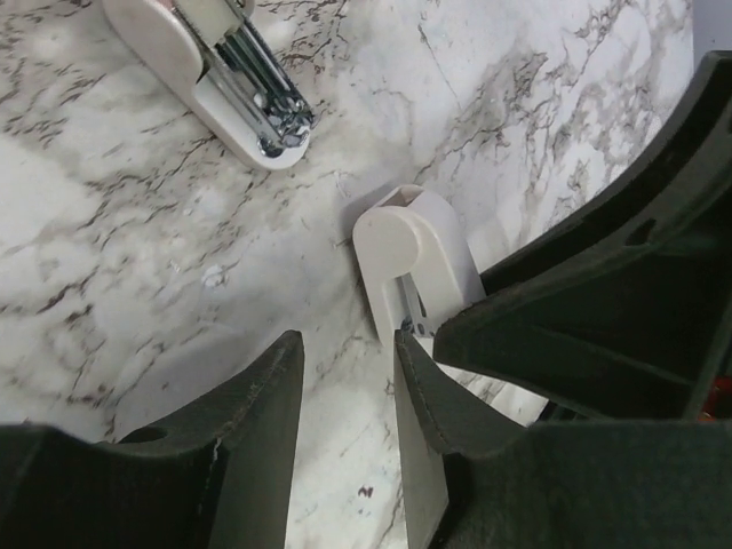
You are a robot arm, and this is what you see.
(1) Distance from the end of the fingers to the stapler seen at (193, 39), please. (Unit: cm) Round it. Use a full sentence.
Solution: From the end effector fingertips to the stapler seen at (193, 39) it is 9 centimeters.
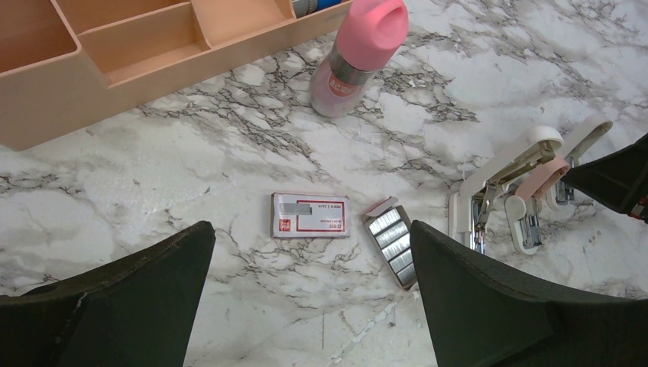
(2) Distance from the end of the fingers to the peach desk organiser seen at (68, 87), please. (Unit: cm) Round it. Use a full sentence.
Solution: From the end effector fingertips to the peach desk organiser seen at (68, 87) it is 19 centimeters.
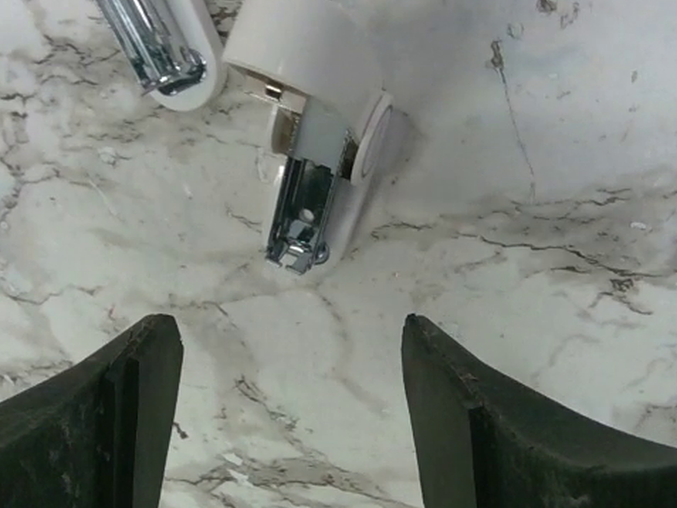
(3) Distance from the end of the fingers to the stapler seen at (325, 178), please. (Unit: cm) Round it. Use a full sentence.
Solution: From the end effector fingertips to the stapler seen at (325, 178) it is 5 centimeters.
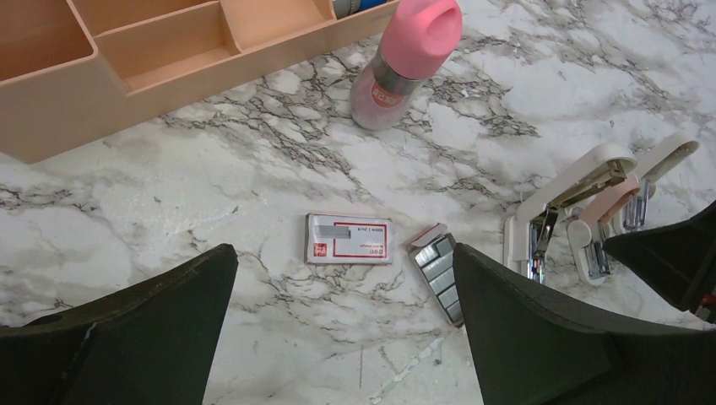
(4) Distance from the end of the fingers to the pink-capped bottle seen at (424, 29), please. (Unit: cm) Round it. Use a full sentence.
Solution: From the end effector fingertips to the pink-capped bottle seen at (424, 29) it is 13 centimeters.
